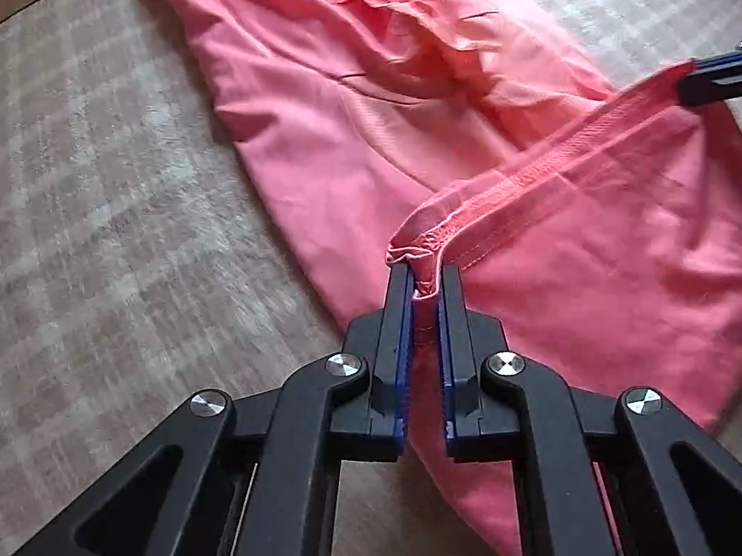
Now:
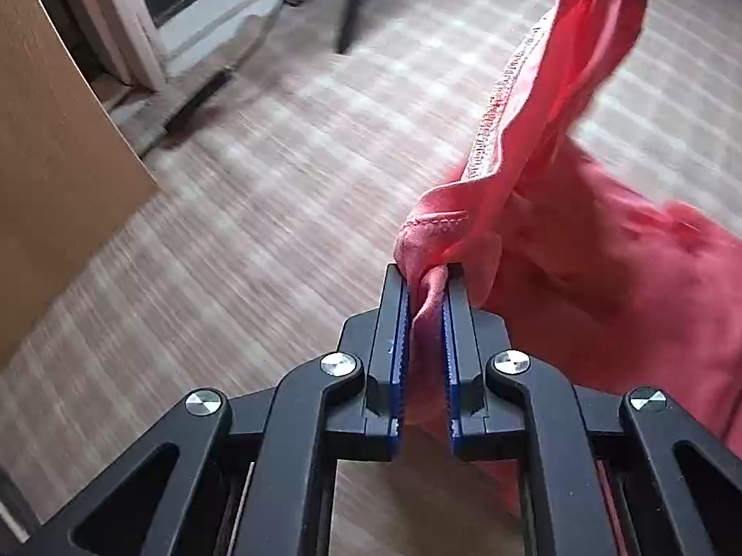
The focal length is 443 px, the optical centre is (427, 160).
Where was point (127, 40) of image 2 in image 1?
out of view
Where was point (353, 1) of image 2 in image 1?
out of view
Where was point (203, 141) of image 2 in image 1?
out of view
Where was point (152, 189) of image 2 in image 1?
out of view
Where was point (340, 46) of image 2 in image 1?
out of view
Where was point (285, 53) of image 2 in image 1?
out of view
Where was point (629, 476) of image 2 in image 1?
on the gripper
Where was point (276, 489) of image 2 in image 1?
on the gripper
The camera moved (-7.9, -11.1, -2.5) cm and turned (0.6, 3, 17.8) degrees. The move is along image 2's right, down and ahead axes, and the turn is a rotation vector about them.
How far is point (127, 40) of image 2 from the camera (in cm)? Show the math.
Match in image 1: out of view, so can't triangulate
Depth by eye ≈ 29.0 cm
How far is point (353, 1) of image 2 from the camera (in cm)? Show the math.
Match in image 1: out of view, so can't triangulate
Depth by eye ≈ 37.5 cm
